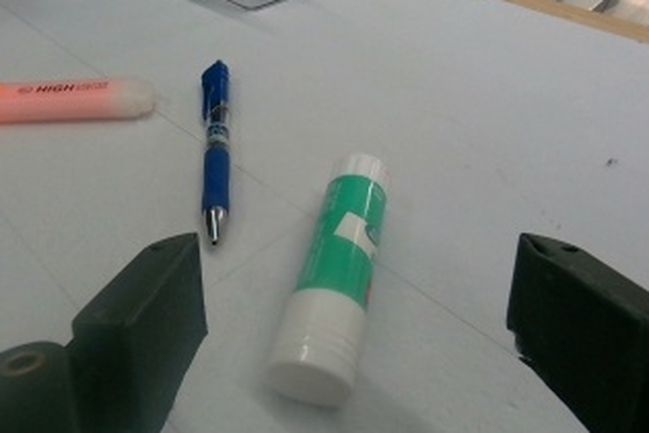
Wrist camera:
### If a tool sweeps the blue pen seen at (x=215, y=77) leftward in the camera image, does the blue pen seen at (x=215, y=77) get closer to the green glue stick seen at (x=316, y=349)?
No

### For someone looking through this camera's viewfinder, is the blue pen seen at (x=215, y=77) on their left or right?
Left

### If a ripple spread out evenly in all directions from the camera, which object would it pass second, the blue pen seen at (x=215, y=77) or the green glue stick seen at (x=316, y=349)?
The blue pen

